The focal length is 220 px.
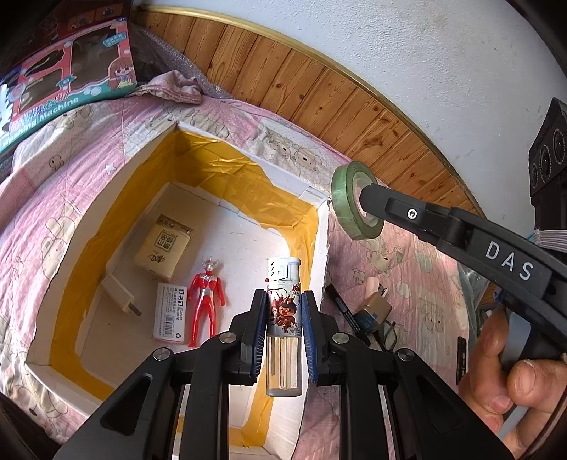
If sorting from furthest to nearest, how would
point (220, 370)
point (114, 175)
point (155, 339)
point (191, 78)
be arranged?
point (191, 78) → point (155, 339) → point (114, 175) → point (220, 370)

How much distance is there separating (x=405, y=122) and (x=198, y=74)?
0.57 m

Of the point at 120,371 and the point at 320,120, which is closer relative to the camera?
the point at 120,371

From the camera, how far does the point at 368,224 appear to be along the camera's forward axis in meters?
0.12

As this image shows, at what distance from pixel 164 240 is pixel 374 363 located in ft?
0.84

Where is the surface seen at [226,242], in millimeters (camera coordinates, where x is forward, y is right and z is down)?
(312, -83, 3)

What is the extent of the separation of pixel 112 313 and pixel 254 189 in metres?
0.25

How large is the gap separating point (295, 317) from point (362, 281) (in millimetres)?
333

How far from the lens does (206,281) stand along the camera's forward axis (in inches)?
10.08

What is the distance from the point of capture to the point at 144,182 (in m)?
0.22

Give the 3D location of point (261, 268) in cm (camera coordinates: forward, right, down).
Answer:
(31.9, -3.3, 4.2)

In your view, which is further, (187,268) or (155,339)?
(187,268)

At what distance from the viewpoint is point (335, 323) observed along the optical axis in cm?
9.4

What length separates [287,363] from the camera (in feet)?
0.32

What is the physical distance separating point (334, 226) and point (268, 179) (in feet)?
0.71

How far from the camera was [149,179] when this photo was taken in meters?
0.23

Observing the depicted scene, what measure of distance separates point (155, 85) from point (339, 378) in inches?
21.64

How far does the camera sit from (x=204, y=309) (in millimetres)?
249

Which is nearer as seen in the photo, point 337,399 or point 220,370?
point 220,370

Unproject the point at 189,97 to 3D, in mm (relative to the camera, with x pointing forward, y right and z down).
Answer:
(398, -221, -338)

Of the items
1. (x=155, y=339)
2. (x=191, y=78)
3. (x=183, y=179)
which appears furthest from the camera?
(x=191, y=78)

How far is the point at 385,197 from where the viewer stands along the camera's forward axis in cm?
11.5

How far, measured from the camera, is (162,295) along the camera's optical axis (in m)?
0.22
